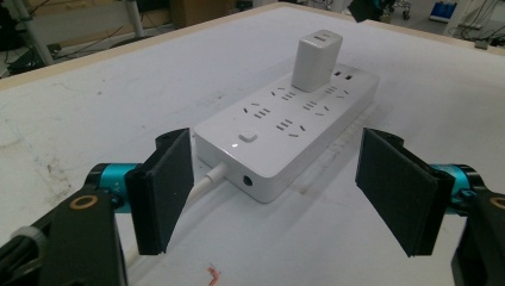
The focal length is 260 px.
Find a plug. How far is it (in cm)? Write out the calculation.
Position in the image: (319, 44)
Edge pixels: (304, 91), (324, 30)
Span in pixels = √((324 − 304)² + (91 − 30)²) = 64 px
Actual span ≈ 6.4 cm
Depth = focal length × actual span / span in pixels = 260 × 6.4 / 64 = 26.0 cm
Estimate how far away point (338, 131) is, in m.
0.258
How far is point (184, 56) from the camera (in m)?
0.408
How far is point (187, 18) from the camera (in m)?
2.479
